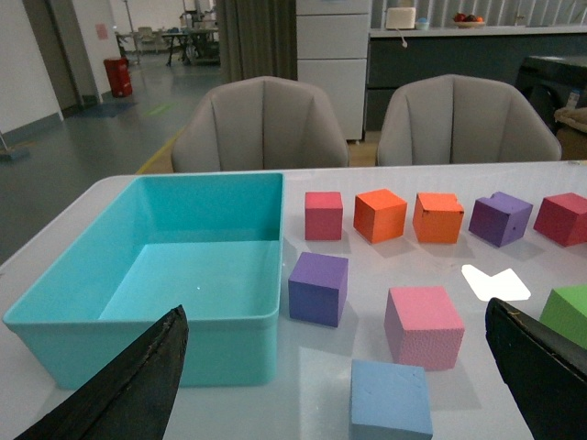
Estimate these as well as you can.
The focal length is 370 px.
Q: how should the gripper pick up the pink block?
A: close the fingers gently on two opposite sides and lift it straight up.
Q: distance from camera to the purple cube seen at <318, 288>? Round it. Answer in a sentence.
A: The camera is 0.40 metres from the purple cube seen at <318, 288>.
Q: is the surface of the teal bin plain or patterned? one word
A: plain
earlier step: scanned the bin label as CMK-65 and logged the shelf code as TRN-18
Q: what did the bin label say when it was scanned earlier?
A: it said CMK-65
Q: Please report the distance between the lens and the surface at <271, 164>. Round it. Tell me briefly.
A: Close to 1.02 metres.
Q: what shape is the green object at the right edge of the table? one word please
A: cube
